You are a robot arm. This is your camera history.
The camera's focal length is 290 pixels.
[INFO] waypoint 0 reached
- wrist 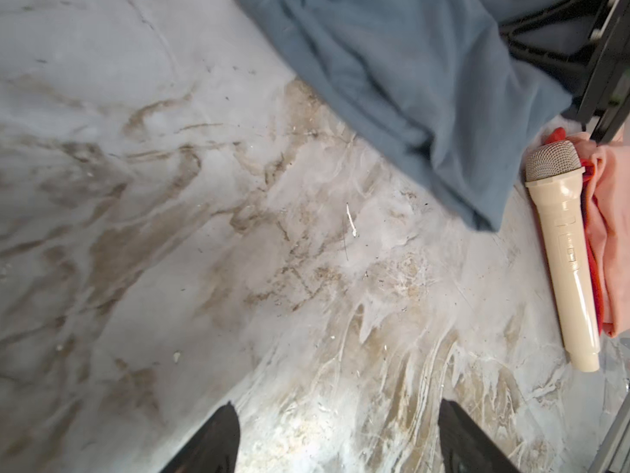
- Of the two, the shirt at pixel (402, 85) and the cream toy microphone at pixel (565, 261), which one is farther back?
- The cream toy microphone.
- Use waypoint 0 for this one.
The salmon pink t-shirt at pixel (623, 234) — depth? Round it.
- Around 30 centimeters.
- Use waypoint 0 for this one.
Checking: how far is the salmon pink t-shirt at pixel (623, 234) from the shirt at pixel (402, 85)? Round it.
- Around 32 centimeters.
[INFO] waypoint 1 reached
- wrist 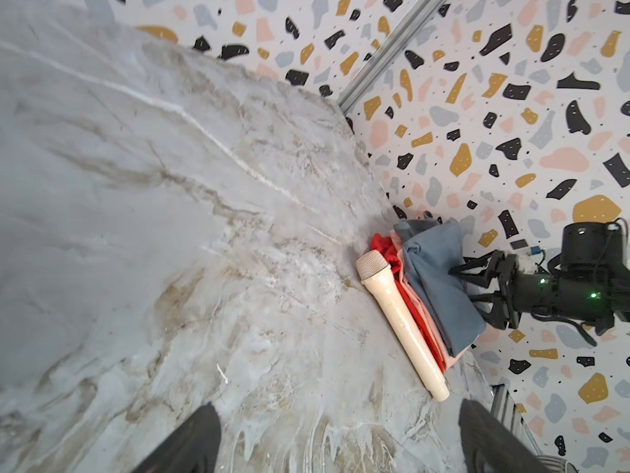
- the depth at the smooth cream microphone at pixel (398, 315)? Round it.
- Around 41 centimeters.
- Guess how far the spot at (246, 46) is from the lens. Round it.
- Around 51 centimeters.
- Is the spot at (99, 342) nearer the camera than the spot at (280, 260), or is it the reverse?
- The spot at (99, 342).
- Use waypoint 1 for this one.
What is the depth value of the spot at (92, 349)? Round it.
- Around 21 centimeters.
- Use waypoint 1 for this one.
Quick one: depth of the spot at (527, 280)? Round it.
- Around 41 centimeters.
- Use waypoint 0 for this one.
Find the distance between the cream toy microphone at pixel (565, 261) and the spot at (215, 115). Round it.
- Around 34 centimeters.
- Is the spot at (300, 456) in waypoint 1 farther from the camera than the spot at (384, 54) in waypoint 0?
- Yes.
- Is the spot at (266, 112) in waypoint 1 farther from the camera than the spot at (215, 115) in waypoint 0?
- Yes.
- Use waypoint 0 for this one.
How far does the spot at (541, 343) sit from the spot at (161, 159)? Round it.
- Around 35 centimeters.
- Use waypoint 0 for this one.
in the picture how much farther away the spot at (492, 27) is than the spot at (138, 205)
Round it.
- Around 7 centimeters.
